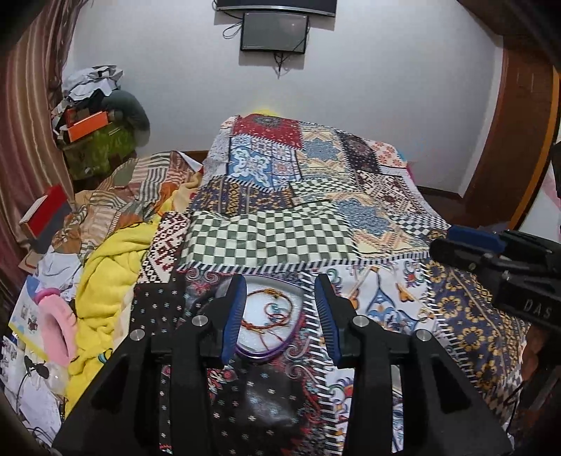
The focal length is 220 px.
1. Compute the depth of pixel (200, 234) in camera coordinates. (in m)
0.304 m
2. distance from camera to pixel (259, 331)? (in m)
0.202 m
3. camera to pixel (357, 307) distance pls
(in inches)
10.0 in
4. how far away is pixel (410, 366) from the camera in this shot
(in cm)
5.6 cm
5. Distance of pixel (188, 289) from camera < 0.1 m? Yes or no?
No
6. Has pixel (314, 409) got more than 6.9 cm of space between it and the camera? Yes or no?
Yes
